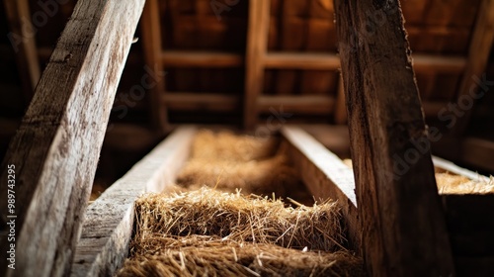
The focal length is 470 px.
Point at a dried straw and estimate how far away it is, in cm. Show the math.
Pixel: (241, 219)
Endpoints: (136, 211), (344, 230)
Size in pixels = √((344 − 136)² + (230 − 211)²) = 209 px
Actual size ≈ 80.7 cm
Distance = focal length × actual size ÷ size in pixels = 470 × 80.7 ÷ 209 = 181.5 cm
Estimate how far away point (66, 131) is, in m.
1.480
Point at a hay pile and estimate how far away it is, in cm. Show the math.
Pixel: (238, 164)
Endpoints: (190, 158), (295, 172)
Size in pixels = √((295 − 190)² + (172 − 158)²) = 106 px
Actual size ≈ 64.9 cm
Distance = focal length × actual size ÷ size in pixels = 470 × 64.9 ÷ 106 = 287.8 cm
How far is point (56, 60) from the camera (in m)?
1.564
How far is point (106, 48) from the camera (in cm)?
162.7
